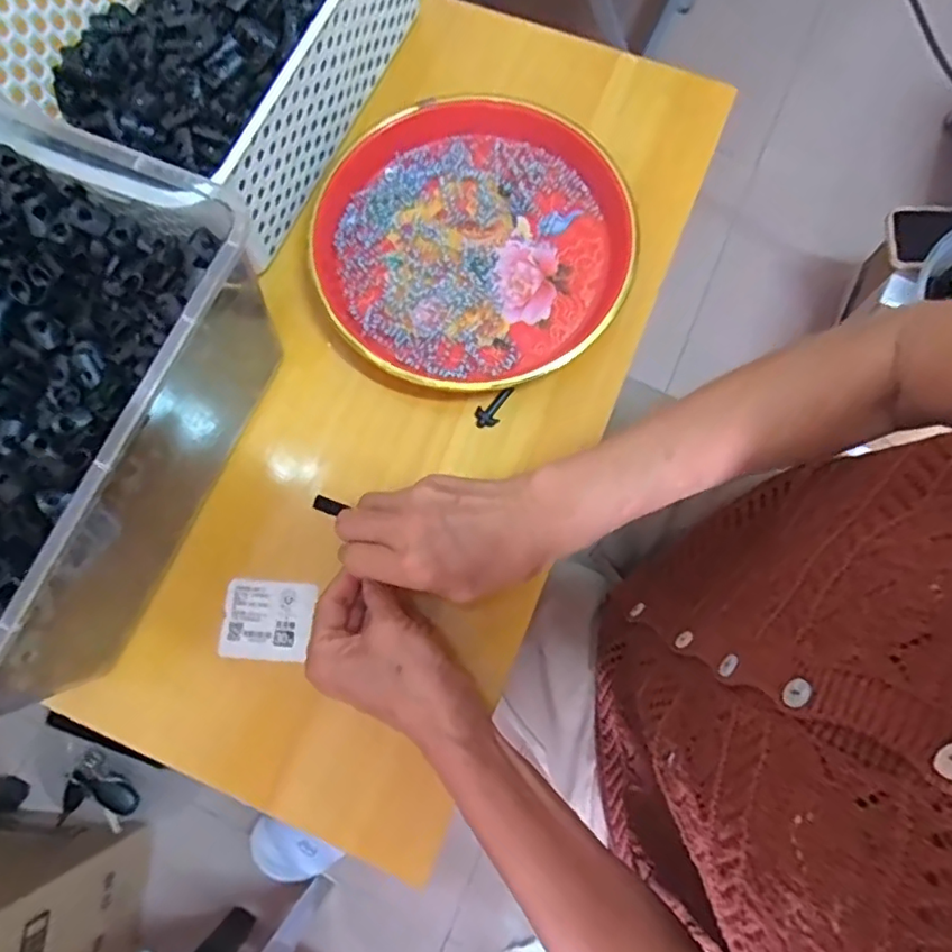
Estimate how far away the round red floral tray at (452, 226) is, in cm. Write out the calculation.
Opposite edges: (308, 239), (637, 239)
Real size ~ 22.9 cm
Apparent size = 637 - 308 = 329 px
Focal length ~ 660 px
Depth = focal length * real size / apparent size = 660 * 22.9 / 329 = 45.9 cm
